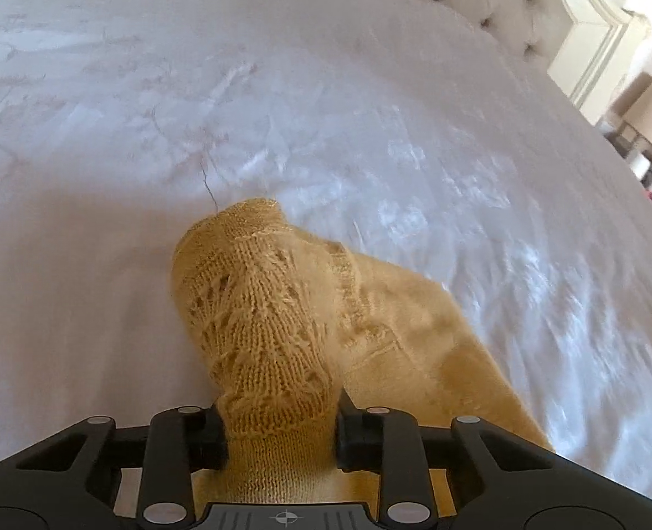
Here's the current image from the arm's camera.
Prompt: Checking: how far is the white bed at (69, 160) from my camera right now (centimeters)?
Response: 24.1 centimeters

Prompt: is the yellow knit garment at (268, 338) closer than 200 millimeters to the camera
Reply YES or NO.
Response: YES

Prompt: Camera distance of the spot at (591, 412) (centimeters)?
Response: 27.5 centimeters

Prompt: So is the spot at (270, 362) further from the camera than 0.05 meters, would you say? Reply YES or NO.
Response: YES

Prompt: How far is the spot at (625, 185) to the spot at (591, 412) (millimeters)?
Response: 678 millimeters

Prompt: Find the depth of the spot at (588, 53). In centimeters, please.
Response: 99.3 centimeters

